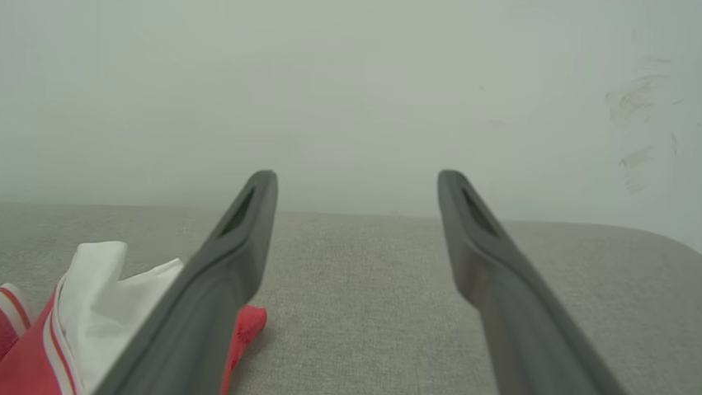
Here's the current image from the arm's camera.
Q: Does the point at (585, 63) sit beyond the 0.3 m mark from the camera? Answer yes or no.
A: yes
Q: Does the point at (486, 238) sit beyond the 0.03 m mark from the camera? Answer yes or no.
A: yes
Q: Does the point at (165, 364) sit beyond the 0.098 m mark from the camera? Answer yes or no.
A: no
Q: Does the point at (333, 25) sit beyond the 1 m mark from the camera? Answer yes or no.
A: no
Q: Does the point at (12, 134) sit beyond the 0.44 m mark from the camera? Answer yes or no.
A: yes
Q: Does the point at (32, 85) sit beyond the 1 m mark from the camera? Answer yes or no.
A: no
